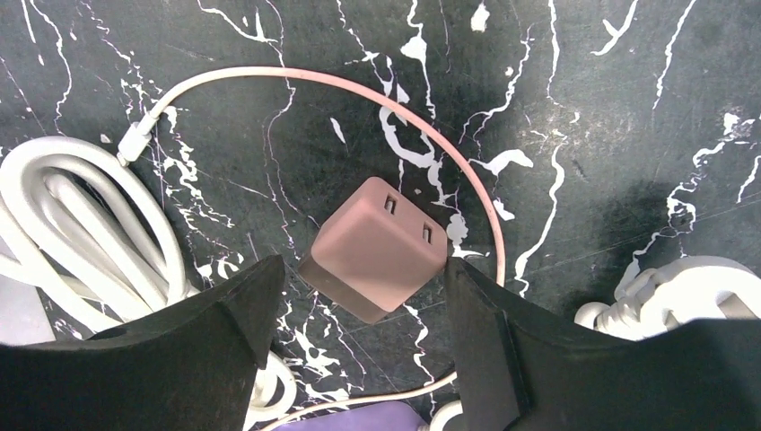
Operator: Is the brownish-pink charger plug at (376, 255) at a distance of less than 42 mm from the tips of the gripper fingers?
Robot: yep
